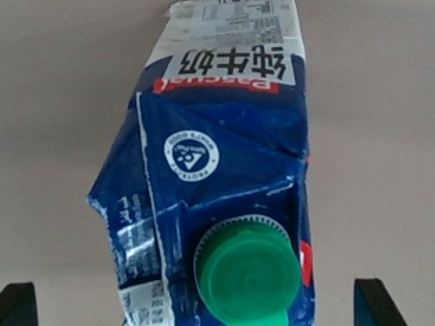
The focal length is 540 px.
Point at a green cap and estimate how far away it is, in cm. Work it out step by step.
Position in the image: (246, 280)
Opposite edges: (199, 291), (300, 267)
Apparent size = sqrt((300 - 199)**2 + (291 - 267)**2) = 104 px
Actual size ~ 3.1 cm
Distance = focal length * actual size / apparent size = 540 * 3.1 / 104 = 16.1 cm
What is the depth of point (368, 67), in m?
0.34
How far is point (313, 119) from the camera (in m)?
0.36
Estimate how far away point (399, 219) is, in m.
0.39
